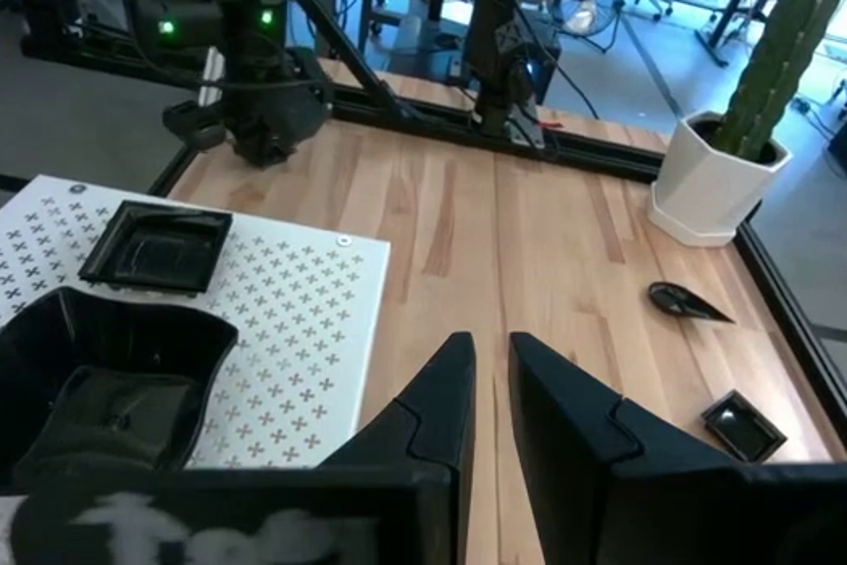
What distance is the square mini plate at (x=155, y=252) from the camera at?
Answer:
29.4 cm
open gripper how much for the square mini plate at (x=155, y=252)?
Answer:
6.3 cm
